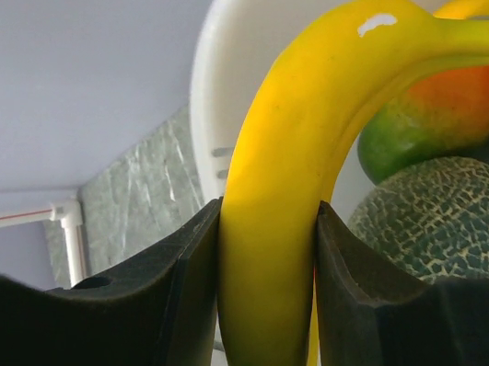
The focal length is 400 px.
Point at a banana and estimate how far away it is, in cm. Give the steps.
Location: (320, 112)
Edges: (222, 329), (420, 7)
Apparent size = √((420 − 222)² + (329 − 7)²) = 378 px
Physical size ≈ 12.7 cm
Distance from the camera = focal length × physical size / apparent size = 400 × 12.7 / 378 = 13.4 cm
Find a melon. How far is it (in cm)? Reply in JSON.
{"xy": [459, 213], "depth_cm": 16.6}
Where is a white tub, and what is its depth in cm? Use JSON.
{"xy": [256, 20], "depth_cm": 19.1}
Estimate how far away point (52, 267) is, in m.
0.823
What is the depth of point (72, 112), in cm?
42.0
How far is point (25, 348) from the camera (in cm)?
3.9
